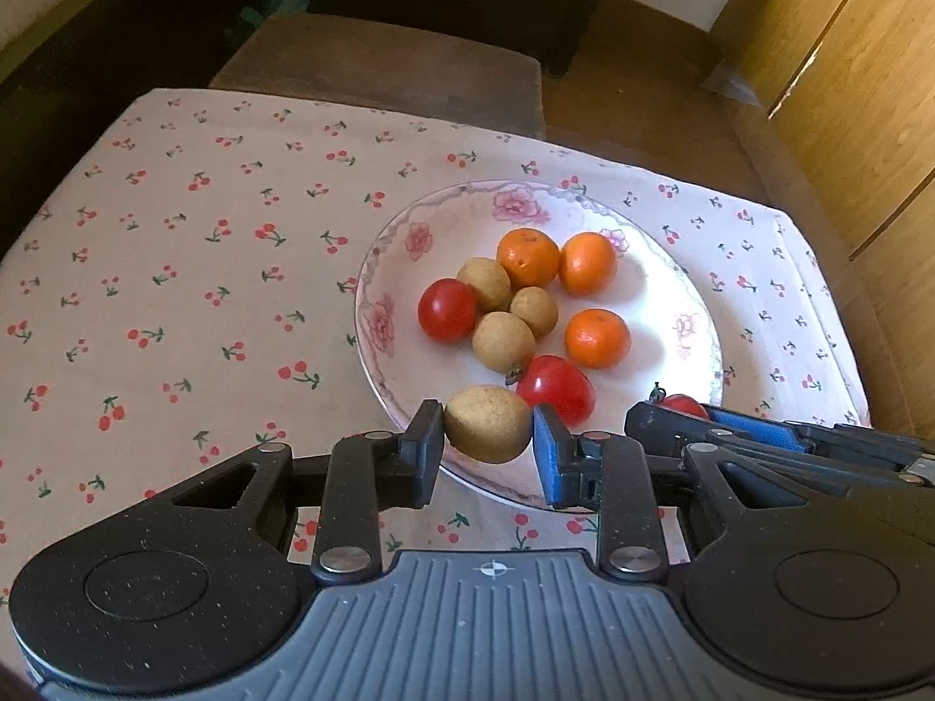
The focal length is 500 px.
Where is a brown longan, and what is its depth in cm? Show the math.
Location: (488, 423)
Edge pixels: (488, 385), (488, 463)
Size in the image = 463 - 385 = 78 px
Physical size ≈ 2.4 cm
Distance = focal length · physical size / size in the image = 500 · 2.4 / 78 = 15.4 cm
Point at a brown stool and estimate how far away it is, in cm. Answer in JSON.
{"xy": [377, 60], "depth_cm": 37.4}
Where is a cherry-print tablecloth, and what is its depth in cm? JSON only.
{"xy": [166, 284], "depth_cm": 21.0}
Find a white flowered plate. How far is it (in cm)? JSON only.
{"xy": [390, 310], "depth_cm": 21.9}
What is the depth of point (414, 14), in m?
0.787
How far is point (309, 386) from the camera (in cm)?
20.6
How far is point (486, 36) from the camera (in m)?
0.835
